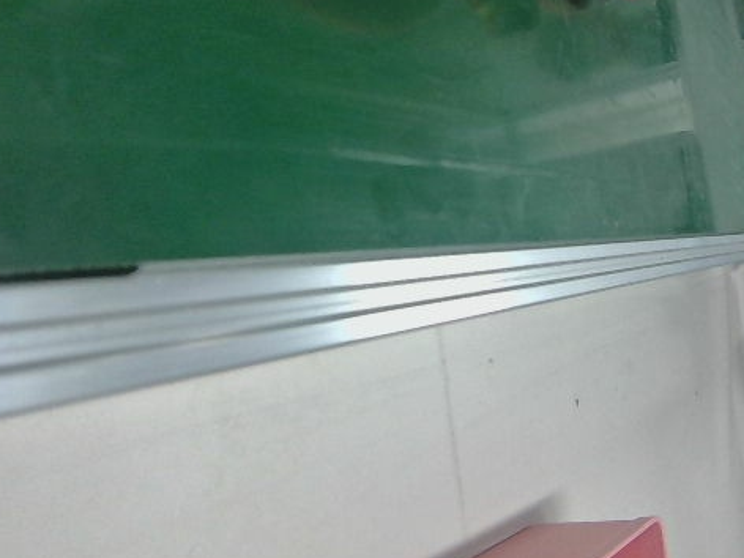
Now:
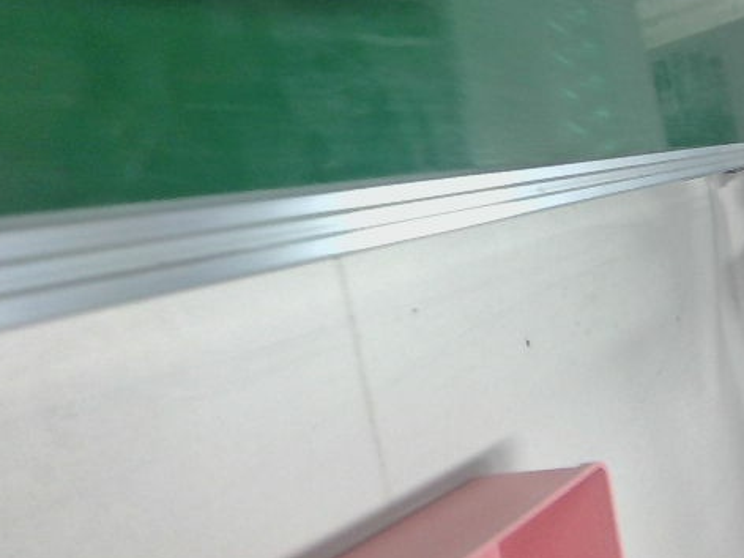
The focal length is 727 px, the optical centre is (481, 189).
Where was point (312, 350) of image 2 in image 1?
[413, 389]
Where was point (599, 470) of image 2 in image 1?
[655, 525]
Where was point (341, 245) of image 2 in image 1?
[574, 287]
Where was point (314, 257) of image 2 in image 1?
[562, 295]
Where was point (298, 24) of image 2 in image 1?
[549, 113]
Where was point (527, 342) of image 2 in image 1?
[576, 401]
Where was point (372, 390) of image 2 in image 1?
[456, 431]
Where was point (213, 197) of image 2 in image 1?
[516, 242]
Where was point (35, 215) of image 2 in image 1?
[443, 244]
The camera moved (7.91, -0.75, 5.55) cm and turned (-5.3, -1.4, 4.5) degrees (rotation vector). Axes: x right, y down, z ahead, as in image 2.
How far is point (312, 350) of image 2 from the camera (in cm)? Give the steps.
In image 1: (413, 389)
Lens distortion: small
Corrected for the turn = (413, 389) rotated by (5.3, 1.4, -4.5) degrees = (445, 322)
Disparity in x = 445 - 312 = 133 px
Pixels from centre = 445 - 481 = -36 px
Depth = (focal length * move right - pixels from centre * move ahead) / disparity = (727 * 7.91 - (-36) * 5.55) / 133 = (5750.57 - (-199.8)) / 133 = 5950.37 / 133 = 44.7 cm
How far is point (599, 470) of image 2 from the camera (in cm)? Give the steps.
In image 1: (655, 525)
Lens distortion: small
Corrected for the turn = (655, 525) rotated by (5.3, 1.4, -4.5) degrees = (690, 434)
Disparity in x = 690 - 599 = 91 px
Pixels from centre = 690 - 481 = 209 px
Depth = (focal length * move right - pixels from centre * move ahead) / disparity = (727 * 7.91 - 209 * 5.55) / 91 = (5750.57 - 1159.95) / 91 = 4590.62 / 91 = 50.4 cm
